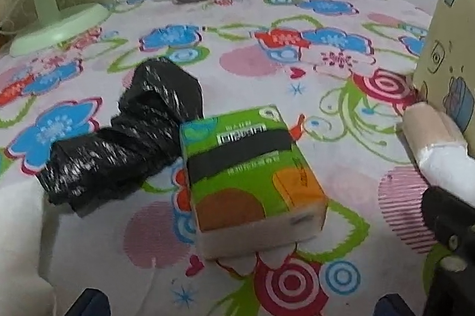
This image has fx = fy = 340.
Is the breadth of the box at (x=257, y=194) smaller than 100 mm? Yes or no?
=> Yes
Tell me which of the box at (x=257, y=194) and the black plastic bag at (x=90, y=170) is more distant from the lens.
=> black plastic bag
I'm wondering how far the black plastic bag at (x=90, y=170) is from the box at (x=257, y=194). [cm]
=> 8.4
